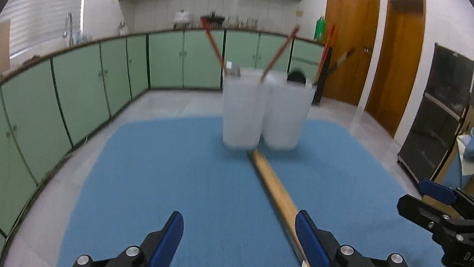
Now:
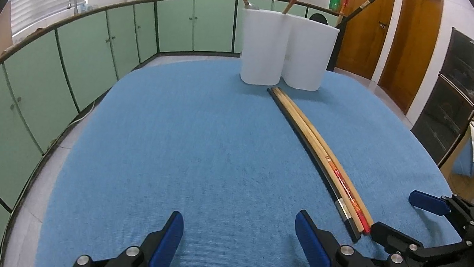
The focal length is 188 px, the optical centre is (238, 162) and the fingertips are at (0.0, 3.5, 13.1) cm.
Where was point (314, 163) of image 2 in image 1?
[284, 231]
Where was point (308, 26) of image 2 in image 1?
[284, 92]
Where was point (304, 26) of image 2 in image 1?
[281, 92]
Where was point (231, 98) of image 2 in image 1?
[213, 164]
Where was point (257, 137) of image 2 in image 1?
[235, 208]
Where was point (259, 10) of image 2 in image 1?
[239, 77]
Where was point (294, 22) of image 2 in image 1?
[270, 90]
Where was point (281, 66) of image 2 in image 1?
[260, 130]
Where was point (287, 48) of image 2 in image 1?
[264, 113]
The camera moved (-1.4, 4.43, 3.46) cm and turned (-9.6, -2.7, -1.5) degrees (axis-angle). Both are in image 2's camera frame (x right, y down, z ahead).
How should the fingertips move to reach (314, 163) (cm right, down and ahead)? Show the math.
In image 1: (284, 231)
Lens distortion: too large to triangulate
Depth ≈ 17.7 cm
Right of the camera ≈ 7.5 cm
Down from the camera ≈ 0.0 cm
From the fingertips = (right, down, depth) - fingertips = (7.5, 0.0, 17.7) - (0.0, 3.5, 13.1) = (7.5, -3.5, 4.6) cm
Is that point where the fingertips would close? no
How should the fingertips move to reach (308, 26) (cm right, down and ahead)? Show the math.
In image 1: (284, 92)
Lens distortion: too large to triangulate
Depth ≈ 20.0 cm
Right of the camera ≈ 9.7 cm
Down from the camera ≈ -19.1 cm
From the fingertips = (right, down, depth) - fingertips = (9.7, -19.1, 20.0) - (0.0, 3.5, 13.1) = (9.7, -22.6, 6.9) cm
Is that point where the fingertips would close? no
